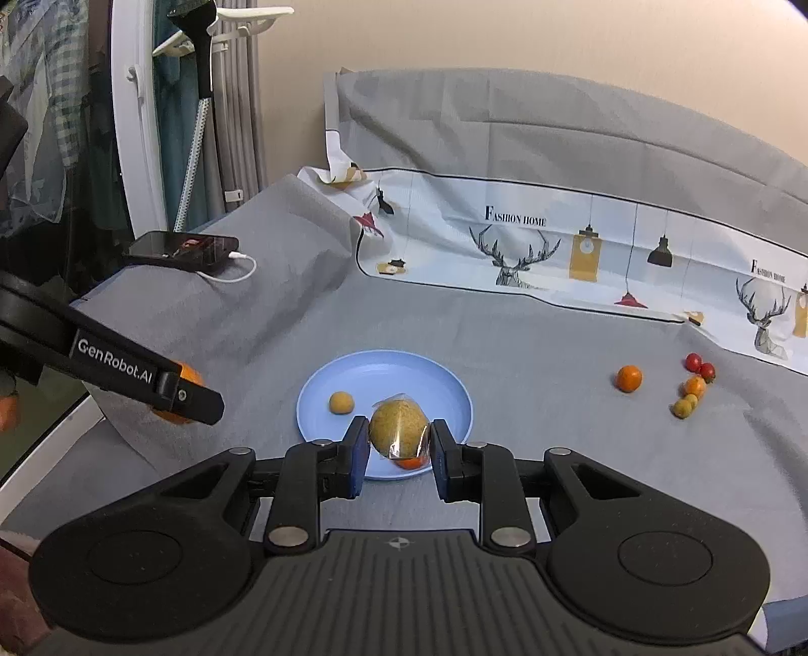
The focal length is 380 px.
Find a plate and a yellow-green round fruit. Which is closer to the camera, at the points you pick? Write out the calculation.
Plate: pixel (371, 377), depth ≈ 47.6 cm
Yellow-green round fruit: pixel (341, 404), depth ≈ 42.0 cm
Depths: 42.0 < 47.6
Answer: yellow-green round fruit
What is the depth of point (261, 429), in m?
0.403
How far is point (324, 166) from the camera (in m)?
1.006
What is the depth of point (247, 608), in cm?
3.9
